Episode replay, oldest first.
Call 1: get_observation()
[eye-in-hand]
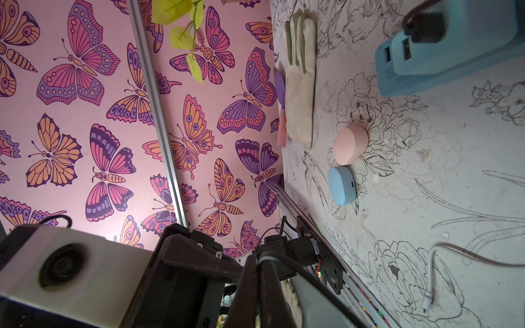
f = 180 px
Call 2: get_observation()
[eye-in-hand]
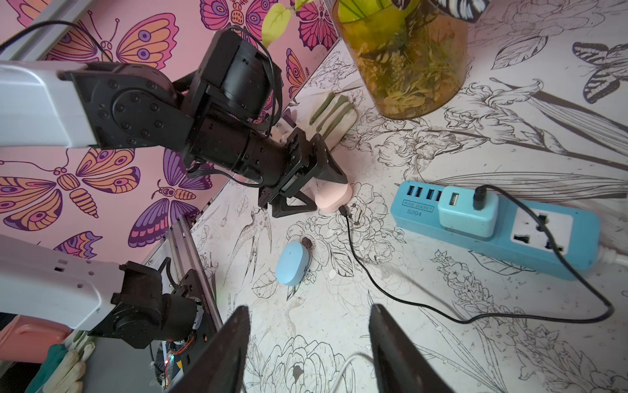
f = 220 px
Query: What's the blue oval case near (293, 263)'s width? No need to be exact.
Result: Approximately 4 cm
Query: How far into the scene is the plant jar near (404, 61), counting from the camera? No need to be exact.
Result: Approximately 29 cm
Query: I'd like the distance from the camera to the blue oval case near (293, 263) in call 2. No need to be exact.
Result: Approximately 31 cm
